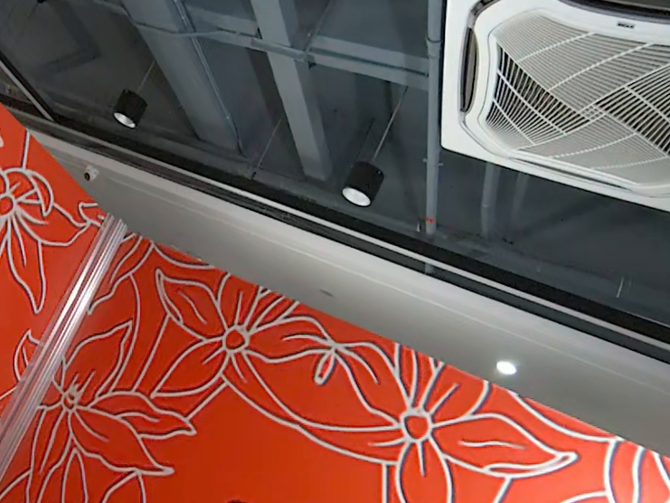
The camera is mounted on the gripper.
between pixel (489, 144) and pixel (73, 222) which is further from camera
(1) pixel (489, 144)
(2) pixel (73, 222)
1
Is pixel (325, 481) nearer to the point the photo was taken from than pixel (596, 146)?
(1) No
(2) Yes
2
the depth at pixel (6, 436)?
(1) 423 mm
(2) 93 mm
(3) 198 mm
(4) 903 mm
4
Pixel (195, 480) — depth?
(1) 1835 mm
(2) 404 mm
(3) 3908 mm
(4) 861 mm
4
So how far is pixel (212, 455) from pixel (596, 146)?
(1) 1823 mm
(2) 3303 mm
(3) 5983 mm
1
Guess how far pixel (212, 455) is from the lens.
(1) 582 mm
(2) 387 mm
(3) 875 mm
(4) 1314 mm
3
